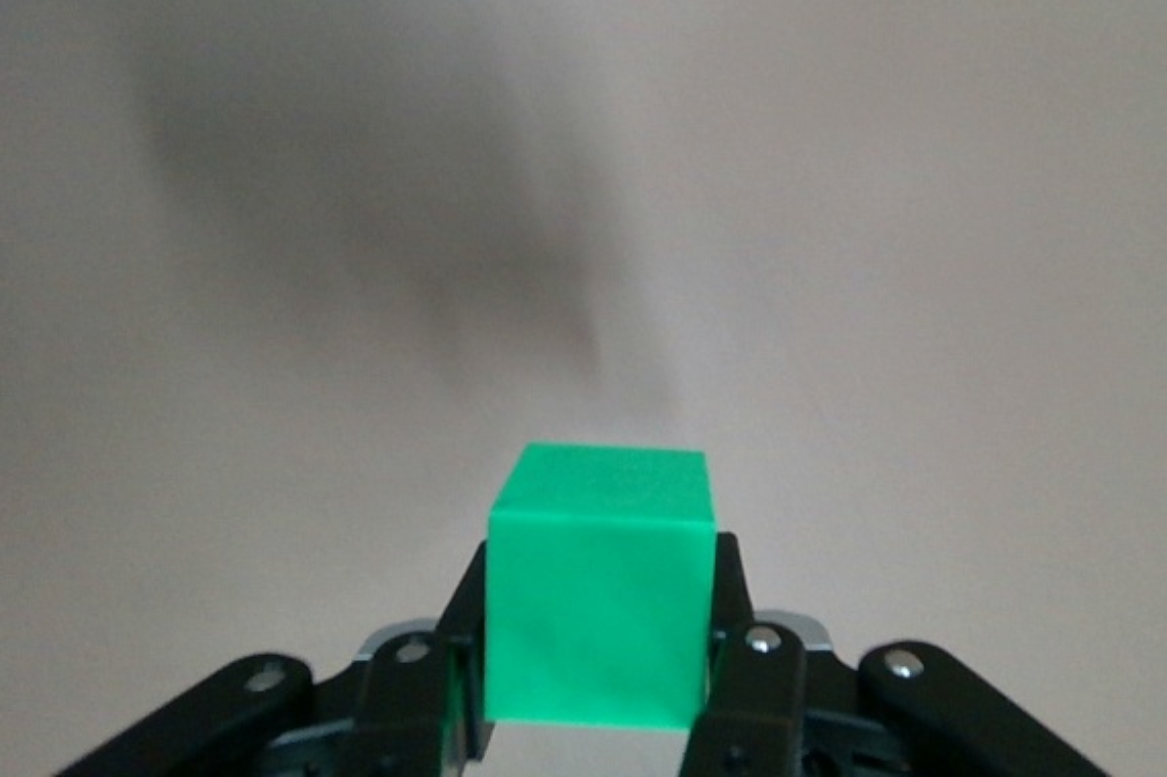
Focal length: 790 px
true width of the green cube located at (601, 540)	3.3 centimetres
